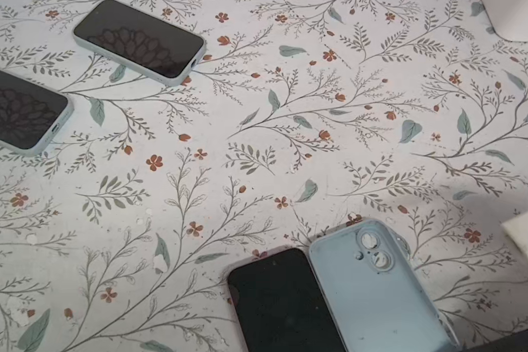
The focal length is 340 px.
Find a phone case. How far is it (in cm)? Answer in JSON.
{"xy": [384, 312], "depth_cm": 27.5}
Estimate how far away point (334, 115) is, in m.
0.363
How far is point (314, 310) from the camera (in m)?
0.270
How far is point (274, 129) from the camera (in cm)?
35.4
